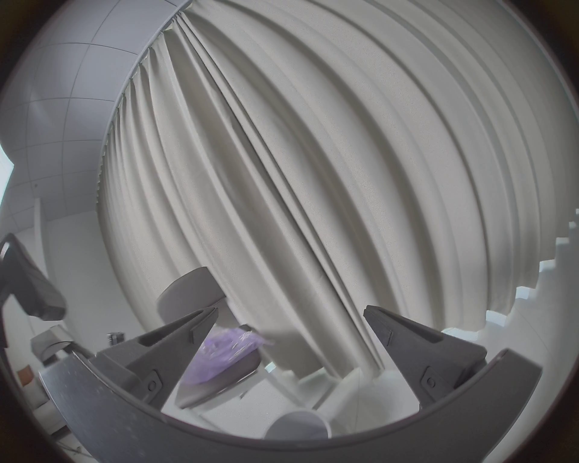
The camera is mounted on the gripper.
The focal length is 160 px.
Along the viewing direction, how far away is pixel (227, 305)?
Around 759 mm.
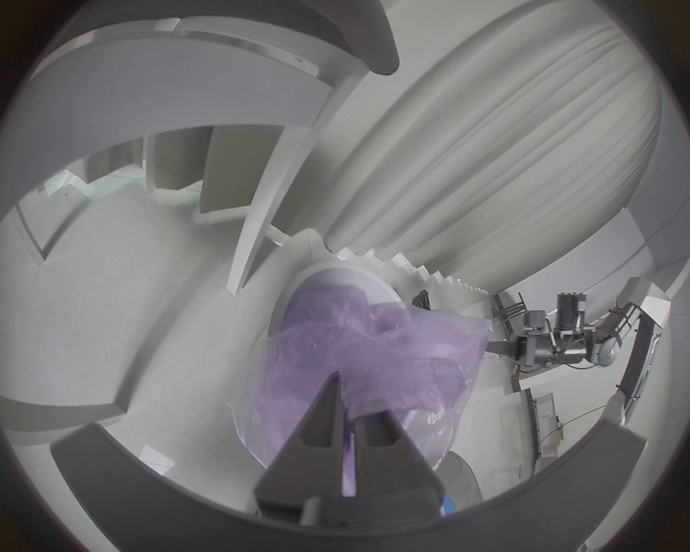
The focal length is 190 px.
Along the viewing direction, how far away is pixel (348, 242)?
Around 628 mm.
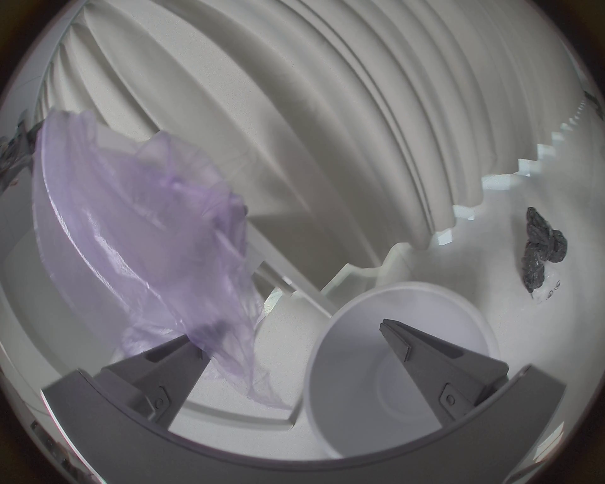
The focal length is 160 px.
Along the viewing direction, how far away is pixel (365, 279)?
Around 541 mm.
